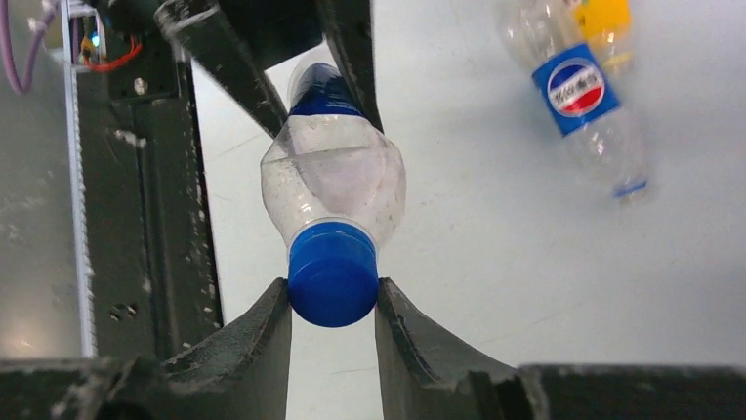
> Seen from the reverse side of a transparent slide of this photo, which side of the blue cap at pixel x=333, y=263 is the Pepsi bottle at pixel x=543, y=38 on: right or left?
left
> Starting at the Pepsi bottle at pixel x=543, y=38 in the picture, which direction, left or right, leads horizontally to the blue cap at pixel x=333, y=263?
left
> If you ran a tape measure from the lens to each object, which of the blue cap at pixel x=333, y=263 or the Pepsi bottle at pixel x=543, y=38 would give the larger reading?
the Pepsi bottle
